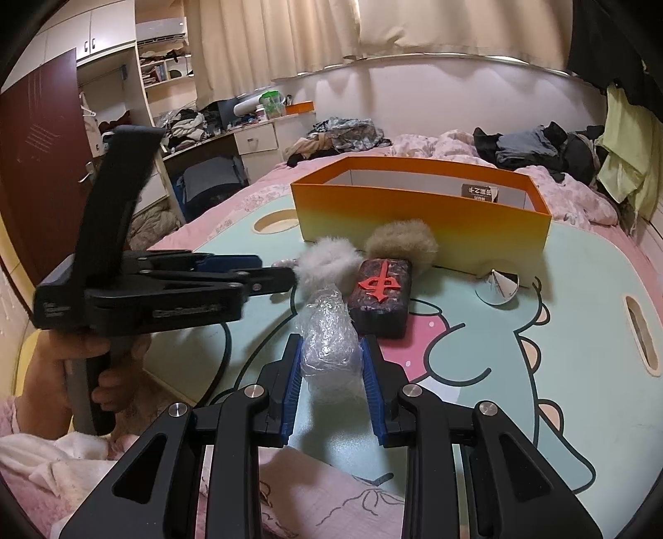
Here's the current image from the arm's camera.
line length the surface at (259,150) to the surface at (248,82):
27.7 inches
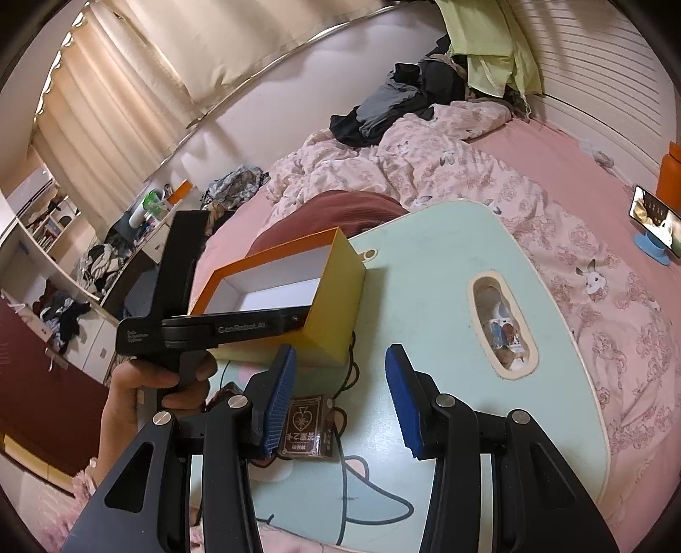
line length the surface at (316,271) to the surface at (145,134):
65.5 inches
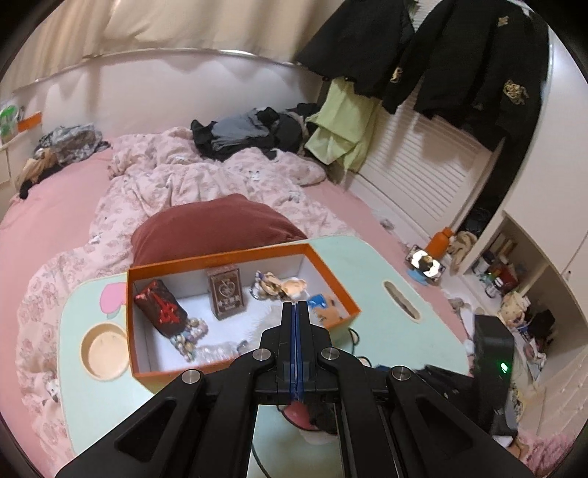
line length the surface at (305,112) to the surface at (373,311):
48.5 inches
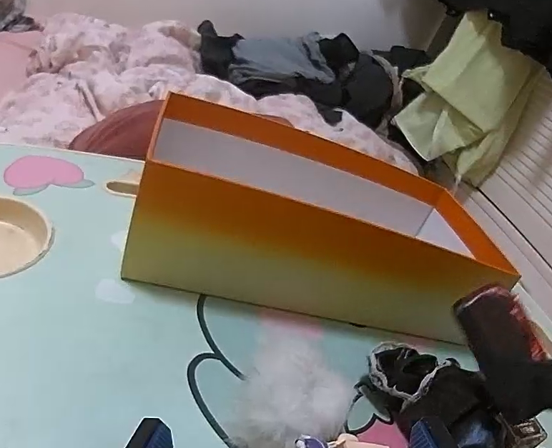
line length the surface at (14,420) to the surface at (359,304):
7.3 inches
